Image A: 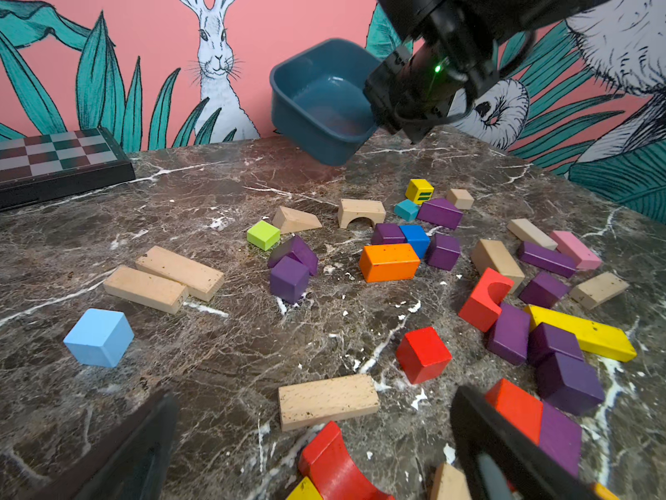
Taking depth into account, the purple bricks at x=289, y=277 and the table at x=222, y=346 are eighty-two millimetres apart.
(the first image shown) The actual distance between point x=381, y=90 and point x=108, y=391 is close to three hundred eighty-nine millimetres.
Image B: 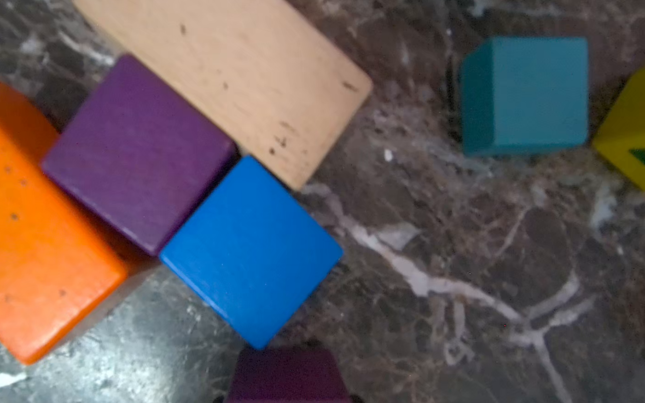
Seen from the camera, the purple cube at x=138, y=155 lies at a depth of sixty-three millimetres.
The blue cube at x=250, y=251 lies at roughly sixty-six millimetres from the camera.
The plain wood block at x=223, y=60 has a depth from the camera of sixty-eight millimetres.
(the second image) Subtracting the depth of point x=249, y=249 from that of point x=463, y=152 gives forty-six millimetres.
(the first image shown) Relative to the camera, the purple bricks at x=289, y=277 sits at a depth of two hundred seventy-one millimetres.
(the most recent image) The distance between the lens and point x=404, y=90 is one hundred nine millimetres.
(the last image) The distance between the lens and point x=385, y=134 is one hundred seven millimetres.
